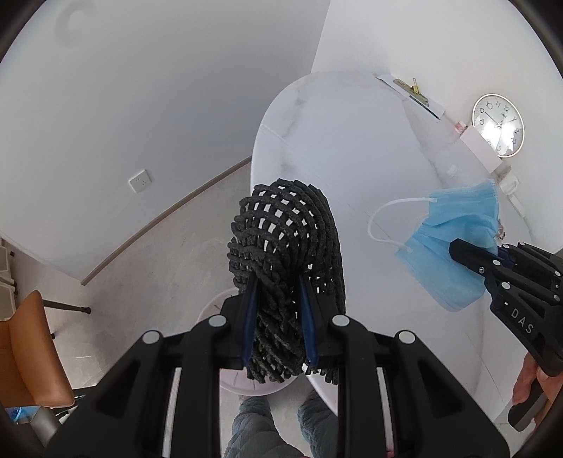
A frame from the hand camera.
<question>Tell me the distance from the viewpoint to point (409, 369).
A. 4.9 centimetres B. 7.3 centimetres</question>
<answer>A.</answer>
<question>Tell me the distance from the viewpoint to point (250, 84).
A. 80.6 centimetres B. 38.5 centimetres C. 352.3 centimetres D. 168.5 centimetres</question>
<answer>A.</answer>
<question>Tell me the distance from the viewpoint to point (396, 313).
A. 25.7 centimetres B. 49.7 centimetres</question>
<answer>A.</answer>
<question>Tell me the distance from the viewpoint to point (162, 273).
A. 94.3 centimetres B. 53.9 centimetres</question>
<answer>A.</answer>
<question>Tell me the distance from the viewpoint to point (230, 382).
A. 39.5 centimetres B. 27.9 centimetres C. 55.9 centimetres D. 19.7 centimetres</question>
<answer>A.</answer>
